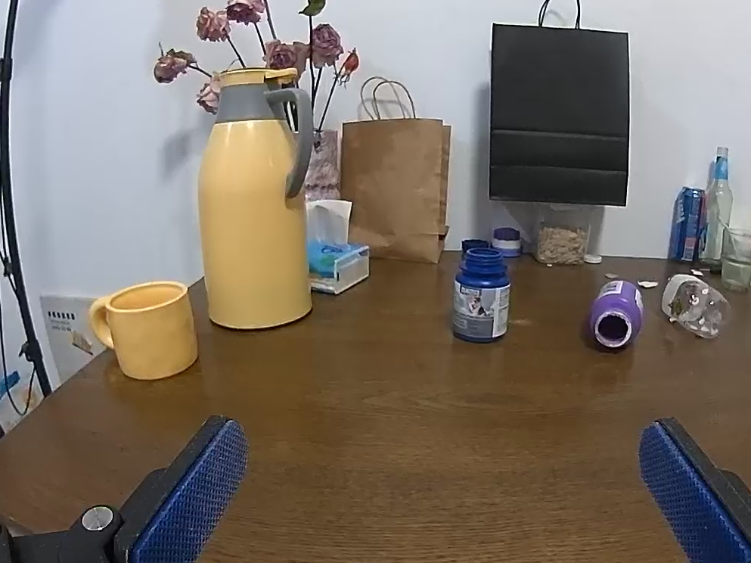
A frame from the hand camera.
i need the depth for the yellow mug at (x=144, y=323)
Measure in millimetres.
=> That's 380mm.
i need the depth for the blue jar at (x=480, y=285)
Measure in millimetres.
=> That's 505mm.
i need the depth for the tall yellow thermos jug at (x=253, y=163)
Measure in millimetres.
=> That's 476mm.
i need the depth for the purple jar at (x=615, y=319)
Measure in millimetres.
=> That's 505mm.
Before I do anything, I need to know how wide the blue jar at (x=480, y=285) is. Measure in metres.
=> About 0.061m across.
